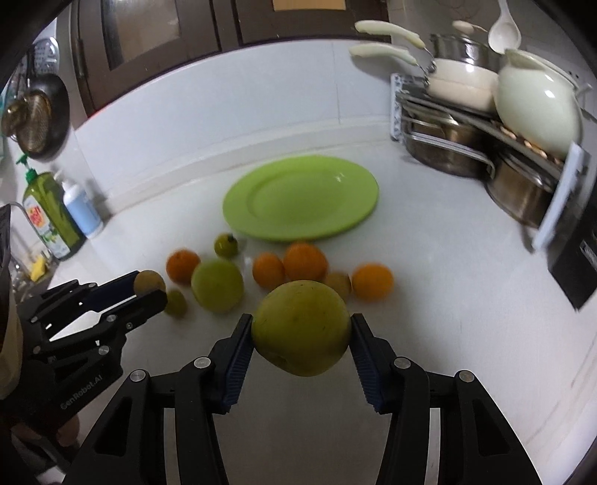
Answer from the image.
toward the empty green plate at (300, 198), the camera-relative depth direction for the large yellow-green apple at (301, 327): farther
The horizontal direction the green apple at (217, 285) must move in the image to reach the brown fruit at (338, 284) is right.
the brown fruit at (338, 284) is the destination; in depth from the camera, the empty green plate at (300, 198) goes closer
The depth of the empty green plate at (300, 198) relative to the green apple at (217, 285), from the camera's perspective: farther.
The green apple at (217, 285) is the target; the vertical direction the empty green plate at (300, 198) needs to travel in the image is down.
